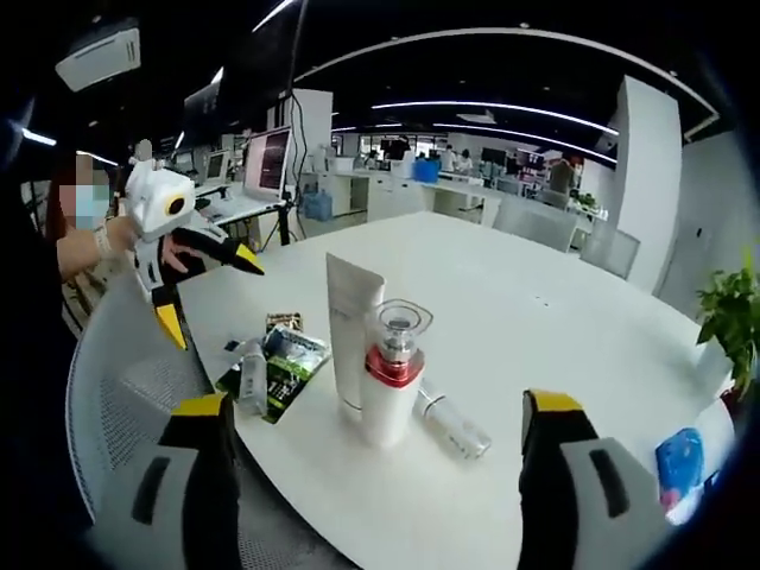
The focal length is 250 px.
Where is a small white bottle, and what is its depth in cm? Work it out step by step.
Location: (394, 361)
Opposite edges: (364, 369), (421, 378)
Size in the image = √((421 − 364)² + (378 − 369)²) = 58 px
Real size ≈ 4.2 cm
Depth = focal length × real size ÷ size in the image = 250 × 4.2 ÷ 58 = 18.1 cm
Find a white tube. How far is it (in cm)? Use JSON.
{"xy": [354, 287], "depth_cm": 18.2}
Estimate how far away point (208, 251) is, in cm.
24.7
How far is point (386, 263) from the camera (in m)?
0.638
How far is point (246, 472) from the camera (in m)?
0.180
